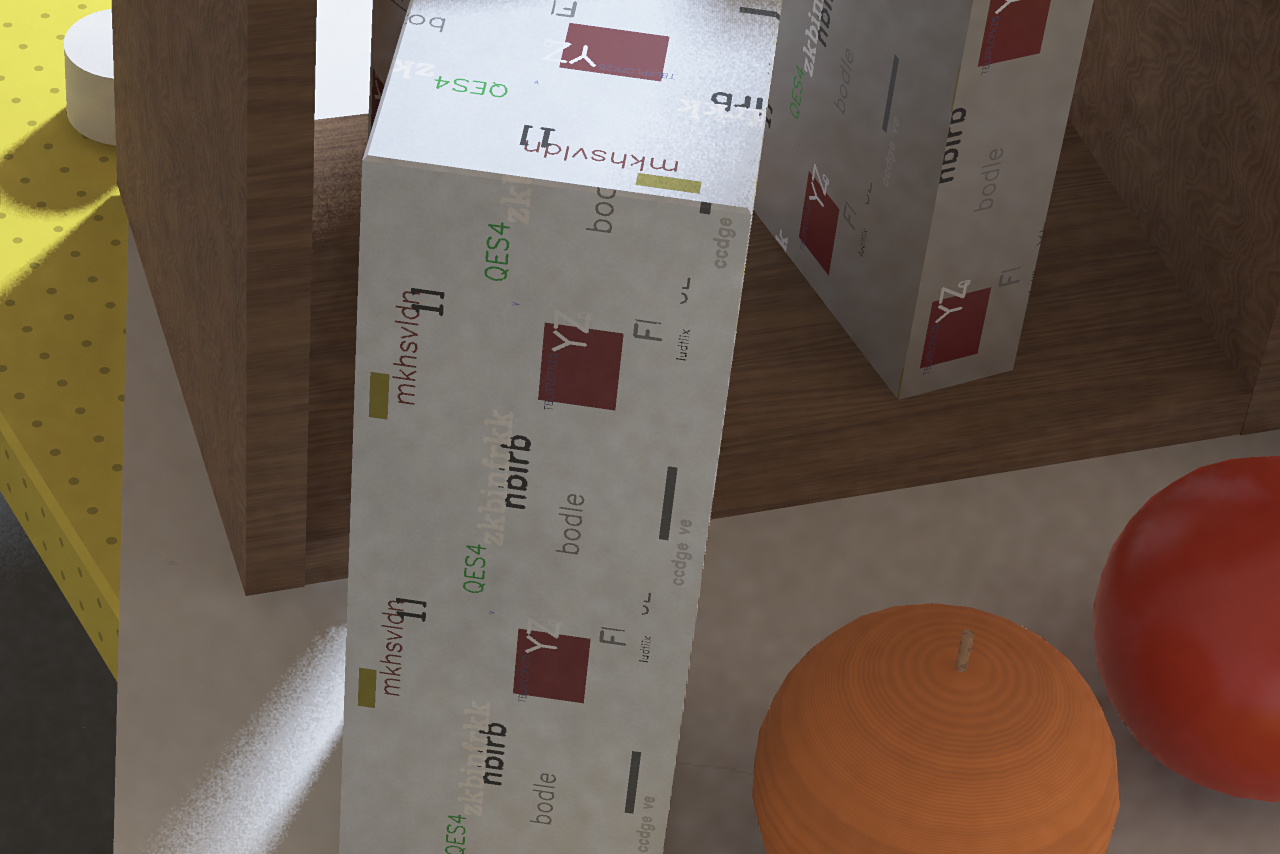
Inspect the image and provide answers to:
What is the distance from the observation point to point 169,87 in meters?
0.76

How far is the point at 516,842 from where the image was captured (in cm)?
68.5

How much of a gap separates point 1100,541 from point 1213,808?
0.09m

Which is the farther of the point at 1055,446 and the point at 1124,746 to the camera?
the point at 1055,446

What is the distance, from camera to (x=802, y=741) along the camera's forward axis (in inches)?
26.13

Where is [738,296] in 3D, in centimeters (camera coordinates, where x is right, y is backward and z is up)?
(1.8, -57.8, 2.4)

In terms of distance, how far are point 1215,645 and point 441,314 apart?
206 mm

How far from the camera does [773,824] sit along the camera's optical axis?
0.67 meters

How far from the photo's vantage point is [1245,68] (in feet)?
2.63

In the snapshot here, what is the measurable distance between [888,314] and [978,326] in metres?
0.02

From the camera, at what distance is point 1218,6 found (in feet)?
2.67

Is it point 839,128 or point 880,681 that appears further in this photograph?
point 839,128

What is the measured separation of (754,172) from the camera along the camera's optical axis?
573mm

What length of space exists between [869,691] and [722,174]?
0.452ft

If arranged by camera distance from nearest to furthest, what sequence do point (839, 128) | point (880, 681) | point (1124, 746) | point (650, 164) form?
point (650, 164) < point (880, 681) < point (1124, 746) < point (839, 128)

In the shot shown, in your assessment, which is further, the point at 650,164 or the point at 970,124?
the point at 970,124

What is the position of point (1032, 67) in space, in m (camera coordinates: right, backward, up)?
(0.093, -0.751, 0.085)

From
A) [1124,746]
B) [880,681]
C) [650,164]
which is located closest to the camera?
[650,164]

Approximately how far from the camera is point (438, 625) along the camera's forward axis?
0.64m

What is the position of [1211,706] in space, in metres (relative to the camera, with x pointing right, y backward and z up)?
(0.125, -0.698, -0.061)

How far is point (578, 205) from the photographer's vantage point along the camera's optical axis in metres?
0.57

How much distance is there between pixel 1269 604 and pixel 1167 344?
157mm

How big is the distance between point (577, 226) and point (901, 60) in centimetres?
21.5
